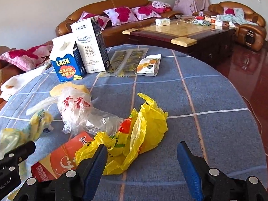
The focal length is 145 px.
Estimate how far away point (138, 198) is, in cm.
12.4
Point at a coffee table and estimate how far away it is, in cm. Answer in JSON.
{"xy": [180, 33], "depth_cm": 109.8}
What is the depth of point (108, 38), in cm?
175.1
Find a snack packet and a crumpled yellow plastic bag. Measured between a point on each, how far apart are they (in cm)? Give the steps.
Snack packet: pixel (148, 64), depth ≈ 27.9 cm
Crumpled yellow plastic bag: pixel (140, 128), depth ≈ 14.0 cm
Difference in the image plane ≈ 10.9 cm
Depth difference = 27.9 - 14.0 = 13.9 cm
Distance = sqrt(difference in the image plane^2 + depth difference^2) = sqrt(10.9^2 + 13.9^2) = 17.7 cm
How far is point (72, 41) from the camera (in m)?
0.276
